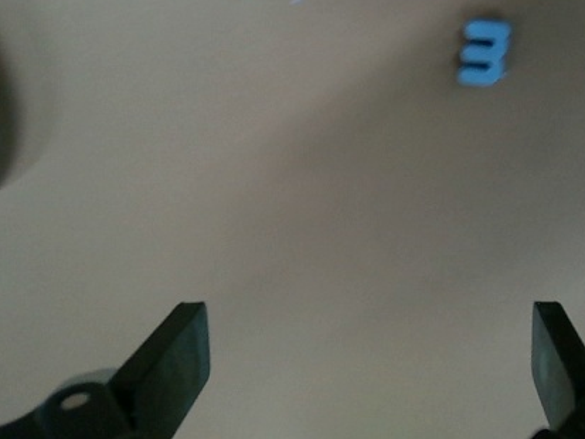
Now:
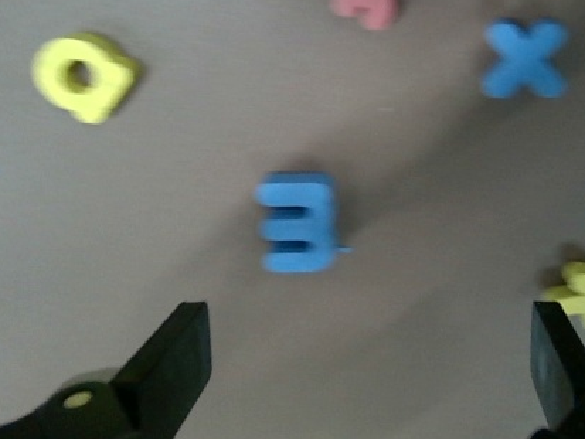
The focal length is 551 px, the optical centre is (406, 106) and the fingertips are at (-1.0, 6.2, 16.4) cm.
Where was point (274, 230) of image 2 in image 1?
[471, 55]
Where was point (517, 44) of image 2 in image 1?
out of view
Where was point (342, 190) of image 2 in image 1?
[514, 32]
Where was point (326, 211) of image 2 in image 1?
[503, 45]
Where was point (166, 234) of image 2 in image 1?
[403, 52]
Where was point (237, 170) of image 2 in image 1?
[455, 14]
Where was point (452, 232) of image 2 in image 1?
[573, 68]
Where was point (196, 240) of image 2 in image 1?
[420, 58]
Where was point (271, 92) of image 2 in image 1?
out of view
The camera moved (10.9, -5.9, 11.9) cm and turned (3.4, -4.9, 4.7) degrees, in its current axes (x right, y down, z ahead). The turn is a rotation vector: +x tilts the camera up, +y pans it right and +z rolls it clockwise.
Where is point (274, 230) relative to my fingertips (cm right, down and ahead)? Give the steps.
Same point in image 1: (471, 55)
Lens distortion: small
Without the rotation = (471, 55) rotated by (-3.4, 4.9, -4.7) degrees = (516, 80)
Shift in x = 516 - 274 = 242 px
Pixels from centre = 516 - 406 = 110 px
Depth = (focal length * move right - pixels from centre * move ahead) / shift = (551 * 10.9 - 110 * 11.9) / 242 = (6005.9 - 1309) / 242 = 4696.9 / 242 = 19.4 cm
Right of the camera = (x - centre x) * depth / focal length = (274 - 406) * 19.4 / 551 = -4.6 cm
Down from the camera = (y - centre y) * depth / focal length = (230 - 106) * 19.4 / 551 = 4.4 cm
Offset = (right, down, depth) - fingertips = (-4.6, 4.4, 19.4) - (-1.0, 6.2, 16.4) = (-3.6, -1.8, 3.0) cm
Is that point where the fingertips would close? no
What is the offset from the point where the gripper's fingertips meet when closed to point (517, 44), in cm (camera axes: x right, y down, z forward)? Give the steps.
Same point in image 1: out of view, so can't triangulate
Depth ~ 17.2 cm
Right of the camera = (x - centre x) * depth / focal length = (517 - 406) * 17.2 / 551 = 3.5 cm
Down from the camera = (y - centre y) * depth / focal length = (44 - 106) * 17.2 / 551 = -1.9 cm
Offset = (right, down, depth) - fingertips = (3.5, -1.9, 17.2) - (-1.0, 6.2, 16.4) = (4.5, -8.1, 0.8) cm
Is that point where the fingertips would close? no
